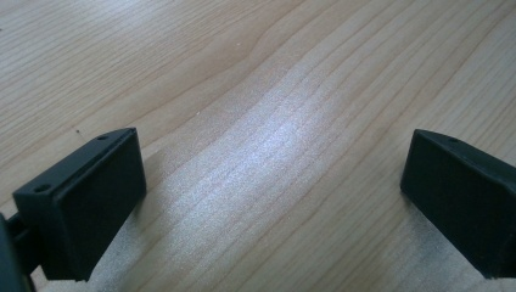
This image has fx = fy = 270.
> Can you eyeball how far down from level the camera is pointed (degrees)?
68 degrees.
